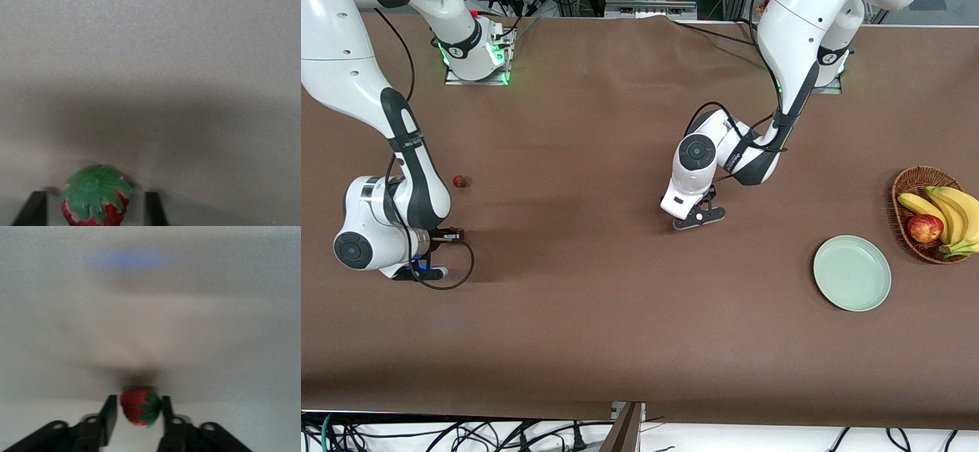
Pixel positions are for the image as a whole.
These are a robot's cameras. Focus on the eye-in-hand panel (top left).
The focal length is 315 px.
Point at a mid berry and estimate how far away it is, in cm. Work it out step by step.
Pixel: (96, 210)
Endpoints: (65, 191), (126, 211)
Size in the image = sqrt((126 - 65)**2 + (211 - 191)**2) = 64 px
Physical size ~ 3.0 cm
Distance from the camera = focal length * physical size / size in the image = 315 * 3.0 / 64 = 14.8 cm
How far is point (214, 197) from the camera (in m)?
0.154
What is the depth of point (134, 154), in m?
0.152
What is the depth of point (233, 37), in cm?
14.1
